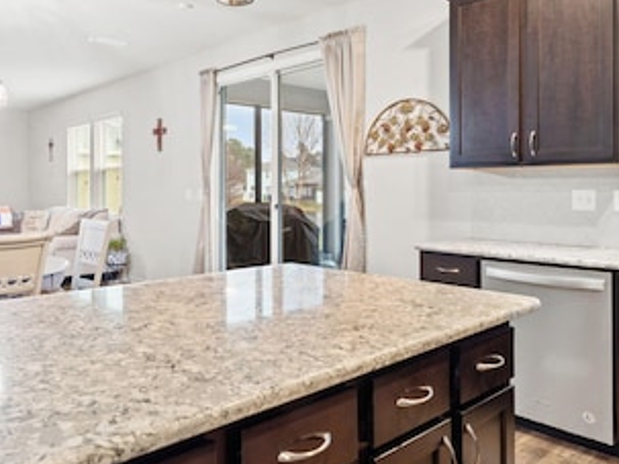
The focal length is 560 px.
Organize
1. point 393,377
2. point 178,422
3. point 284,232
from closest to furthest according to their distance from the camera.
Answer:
point 178,422 → point 393,377 → point 284,232

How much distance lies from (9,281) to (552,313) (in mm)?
2622

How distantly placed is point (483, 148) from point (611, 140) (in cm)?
65

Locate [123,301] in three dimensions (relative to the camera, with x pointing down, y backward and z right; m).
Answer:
(0.20, -1.64, -0.55)

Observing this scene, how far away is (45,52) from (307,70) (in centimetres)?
287

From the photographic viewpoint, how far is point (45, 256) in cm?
277

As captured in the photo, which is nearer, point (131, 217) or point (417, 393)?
point (417, 393)

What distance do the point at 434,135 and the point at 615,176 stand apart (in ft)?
3.62

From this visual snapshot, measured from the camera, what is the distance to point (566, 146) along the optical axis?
2.91 meters

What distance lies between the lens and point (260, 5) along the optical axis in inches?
174

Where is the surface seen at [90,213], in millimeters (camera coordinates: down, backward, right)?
(-253, -7014, -2830)

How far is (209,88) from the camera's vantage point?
18.2ft

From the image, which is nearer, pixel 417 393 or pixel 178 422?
pixel 178 422

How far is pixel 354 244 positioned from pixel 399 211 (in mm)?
419

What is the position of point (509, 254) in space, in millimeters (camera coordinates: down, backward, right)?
(97, -2912, 978)

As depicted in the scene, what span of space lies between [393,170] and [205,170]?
7.34 ft

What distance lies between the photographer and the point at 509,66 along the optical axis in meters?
3.07

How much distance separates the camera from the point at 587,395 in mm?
2759

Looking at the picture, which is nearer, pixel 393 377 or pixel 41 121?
pixel 393 377

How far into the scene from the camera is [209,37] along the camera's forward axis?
5259 mm

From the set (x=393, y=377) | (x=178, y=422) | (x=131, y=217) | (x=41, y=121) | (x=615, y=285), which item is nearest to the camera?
(x=178, y=422)

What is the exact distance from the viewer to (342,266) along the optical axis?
440cm

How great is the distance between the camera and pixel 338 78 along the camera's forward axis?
4364 millimetres
